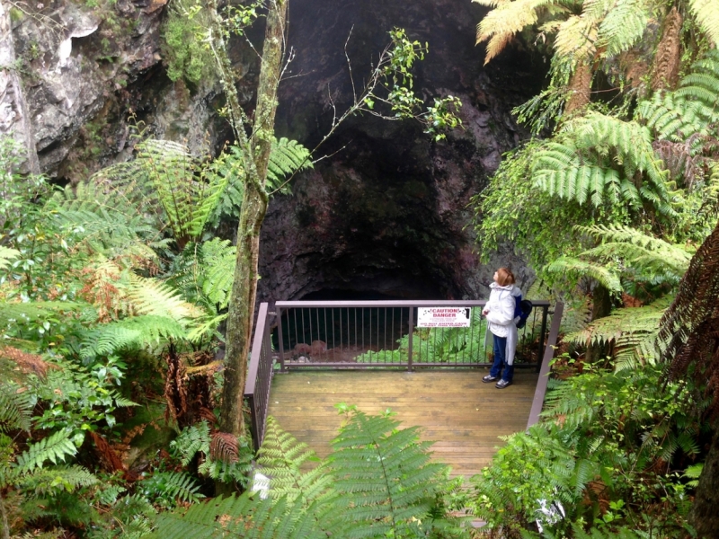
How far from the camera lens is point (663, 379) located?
253 cm

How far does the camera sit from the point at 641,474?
3.20 meters

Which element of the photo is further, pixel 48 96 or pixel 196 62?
pixel 196 62

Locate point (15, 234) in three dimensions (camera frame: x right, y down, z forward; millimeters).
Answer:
(-3041, -306, 4633)

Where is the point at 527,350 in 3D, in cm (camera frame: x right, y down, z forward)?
(223, 108, 696)

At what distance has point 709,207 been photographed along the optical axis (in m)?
4.03

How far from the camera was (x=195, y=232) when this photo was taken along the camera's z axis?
20.3 feet

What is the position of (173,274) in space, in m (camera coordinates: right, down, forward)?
(-2.21, 0.06, 6.21)

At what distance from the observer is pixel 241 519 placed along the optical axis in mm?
2102

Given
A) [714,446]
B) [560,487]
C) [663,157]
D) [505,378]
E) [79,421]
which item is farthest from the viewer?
[505,378]

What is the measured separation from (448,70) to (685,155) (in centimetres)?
958

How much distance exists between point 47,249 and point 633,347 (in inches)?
204

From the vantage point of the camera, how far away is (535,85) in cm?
1230

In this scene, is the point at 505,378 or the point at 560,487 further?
the point at 505,378

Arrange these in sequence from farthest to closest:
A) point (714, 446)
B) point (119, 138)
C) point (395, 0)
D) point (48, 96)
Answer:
point (395, 0), point (119, 138), point (48, 96), point (714, 446)

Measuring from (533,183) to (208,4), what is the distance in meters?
3.30

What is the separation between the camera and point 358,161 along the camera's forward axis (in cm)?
1577

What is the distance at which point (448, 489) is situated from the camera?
2785 mm

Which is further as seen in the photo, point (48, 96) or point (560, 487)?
point (48, 96)

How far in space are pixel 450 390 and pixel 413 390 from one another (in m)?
0.44

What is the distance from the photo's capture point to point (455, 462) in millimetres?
5203

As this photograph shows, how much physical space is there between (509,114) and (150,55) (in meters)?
8.30

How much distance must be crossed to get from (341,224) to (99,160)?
27.8ft
